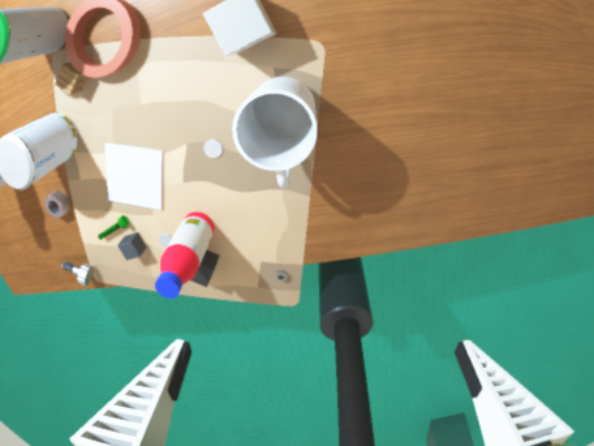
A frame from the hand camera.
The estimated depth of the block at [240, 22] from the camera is 30.3 centimetres.
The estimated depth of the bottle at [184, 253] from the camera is 39.3 centimetres.
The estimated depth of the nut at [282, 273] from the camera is 51.4 centimetres.
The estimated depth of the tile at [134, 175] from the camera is 44.5 centimetres.
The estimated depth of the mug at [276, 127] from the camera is 40.8 centimetres.
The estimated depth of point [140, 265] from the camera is 53.1 centimetres.
